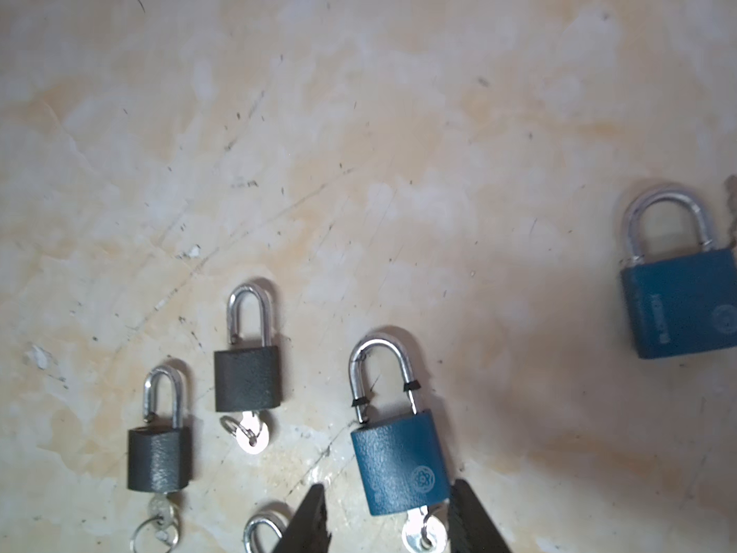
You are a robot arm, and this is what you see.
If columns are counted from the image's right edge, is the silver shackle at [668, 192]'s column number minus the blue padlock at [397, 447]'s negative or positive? negative
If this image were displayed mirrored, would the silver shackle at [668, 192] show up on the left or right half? left
